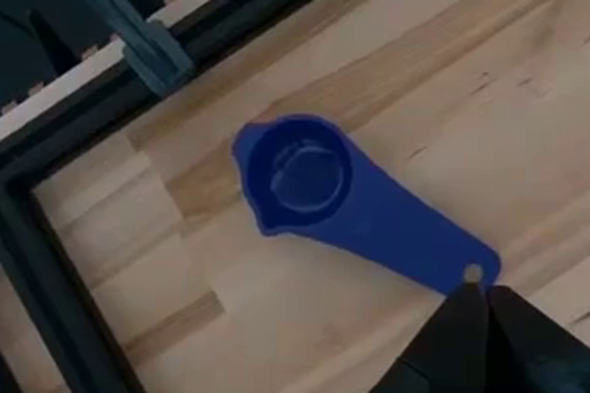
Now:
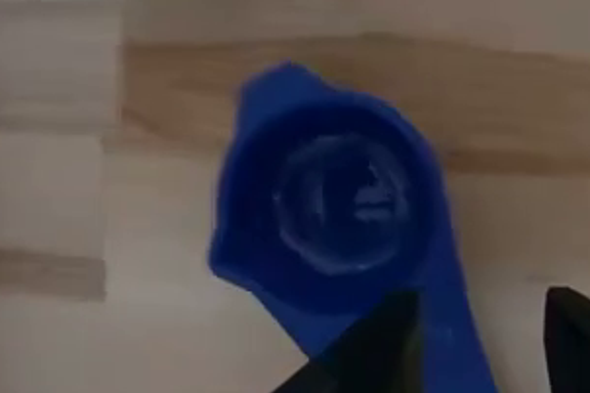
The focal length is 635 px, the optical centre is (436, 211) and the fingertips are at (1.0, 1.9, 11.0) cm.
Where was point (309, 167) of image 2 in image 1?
[282, 169]
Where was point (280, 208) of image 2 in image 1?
[281, 195]
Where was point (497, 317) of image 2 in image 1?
[412, 172]
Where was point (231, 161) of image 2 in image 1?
[245, 182]
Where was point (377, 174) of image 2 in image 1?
[314, 153]
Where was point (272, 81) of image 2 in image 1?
[242, 135]
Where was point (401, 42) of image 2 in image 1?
[289, 96]
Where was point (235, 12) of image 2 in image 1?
[208, 134]
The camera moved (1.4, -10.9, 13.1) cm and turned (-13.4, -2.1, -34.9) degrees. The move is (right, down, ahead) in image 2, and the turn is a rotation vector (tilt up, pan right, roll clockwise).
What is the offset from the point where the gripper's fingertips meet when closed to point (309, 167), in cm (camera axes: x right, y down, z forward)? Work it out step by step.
Same point in image 1: (282, 169)
Lens distortion: small
With the camera's turn undone = (282, 169) rotated by (13.4, 2.1, 34.9) degrees = (397, -55)
Disparity in y = -55 - 167 = -222 px
Pixels from centre = -55 - 211 = -266 px
Depth = (focal length · move down - pixels from centre · move ahead) / disparity = (635 · (-10.9) - (-266) · 13.1) / (-222) = (-6921.5 - (-3484.6)) / (-222) = -3436.9 / (-222) = 15.5 cm
Right of the camera = (x - centre x) · depth / focal length = (309 - 436) · 15.5 / 635 = -3.1 cm
Down from the camera = (y - centre y) · depth / focal length = (167 - 211) · 15.5 / 635 = -1.1 cm
From the fingertips = (right, down, depth) - fingertips = (-3.1, -1.1, 15.5) - (1.0, 1.9, 11.0) = (-4.1, -3.0, 4.5) cm
Would the fingertips close on that exact spot? no
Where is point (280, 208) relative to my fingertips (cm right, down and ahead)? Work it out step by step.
Same point in image 1: (281, 195)
Lens distortion: small
With the camera's turn undone = (281, 195) rotated by (13.4, 2.1, 34.9) degrees = (381, -32)
Disparity in y = -32 - 208 = -240 px
Pixels from centre = -32 - 211 = -243 px
Depth = (focal length · move down - pixels from centre · move ahead) / disparity = (635 · (-10.9) - (-243) · 13.1) / (-240) = (-6921.5 - (-3183.3)) / (-240) = -3738.2 / (-240) = 15.6 cm
Right of the camera = (x - centre x) · depth / focal length = (280 - 436) · 15.6 / 635 = -3.8 cm
Down from the camera = (y - centre y) · depth / focal length = (208 - 211) · 15.6 / 635 = -0.1 cm
From the fingertips = (right, down, depth) - fingertips = (-3.8, -0.1, 15.6) - (1.0, 1.9, 11.0) = (-4.8, -2.0, 4.6) cm
Would the fingertips close on that exact spot? no
